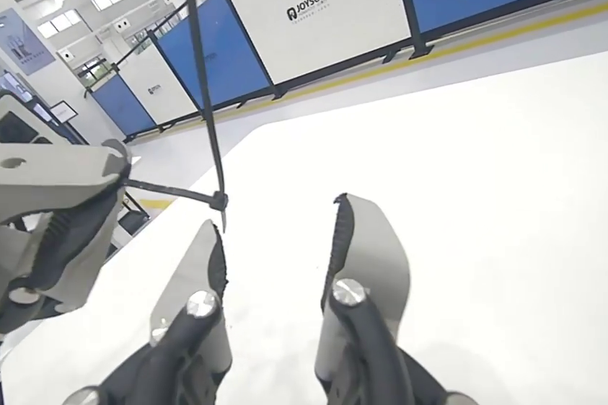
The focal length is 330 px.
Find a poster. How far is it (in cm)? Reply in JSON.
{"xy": [9, 30], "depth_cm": 343.1}
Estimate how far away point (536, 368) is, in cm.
15.8
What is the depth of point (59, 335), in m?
0.416
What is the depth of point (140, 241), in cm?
52.1
